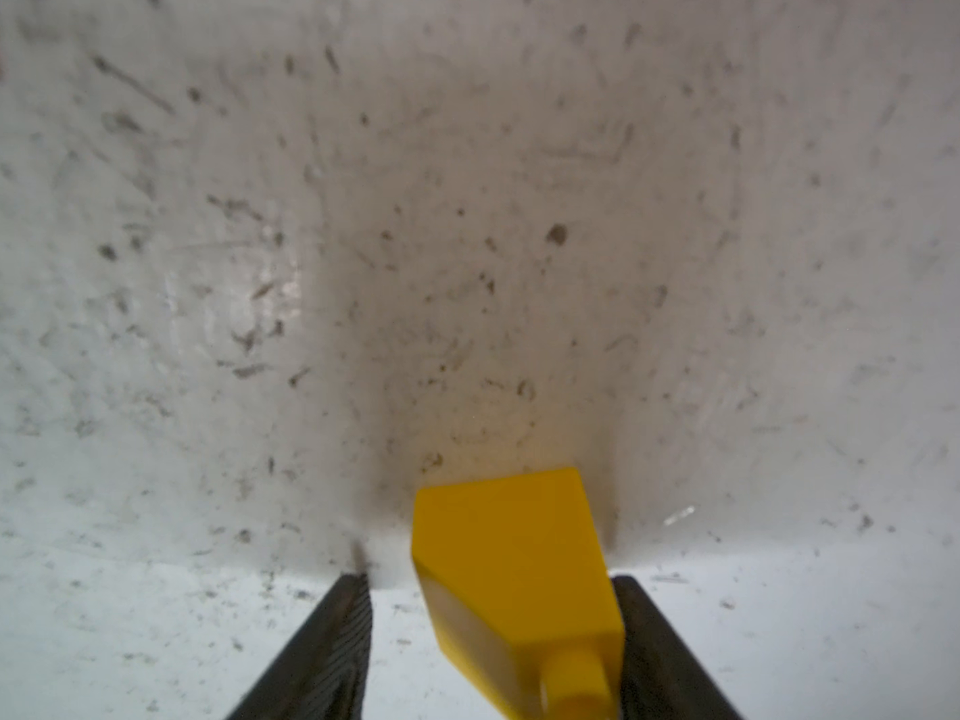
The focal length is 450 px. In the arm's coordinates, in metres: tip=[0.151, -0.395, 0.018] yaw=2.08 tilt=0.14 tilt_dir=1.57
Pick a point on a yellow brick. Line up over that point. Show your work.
Yellow brick: at (508, 556)
Going straight down, the gripper lands at: (488, 601)
Gap right in the picture ≈ 0.002 m
Gap up in the picture ≈ 0.026 m
Picture right, in the arm's axes = (cos(yaw), sin(yaw)) = (cos(2.08), sin(2.08)) = (-0.487, 0.873)
Picture up, in the arm's axes = (-sin(yaw), cos(yaw)) = (-0.873, -0.487)
Move = gap right * picture right + gap up * picture up = 0.002 * (-0.487, 0.873) + 0.026 * (-0.873, -0.487) = (-0.024, -0.011) m
Goal = tip + move = (0.151, -0.395) + (-0.024, -0.011) = (0.127, -0.406) m
Length of the move = sqrt((-0.024)^2 + (-0.011)^2) = 0.026 m
Lined up before the move (within 0.02 m)? 0.026 >= 0.02, so no
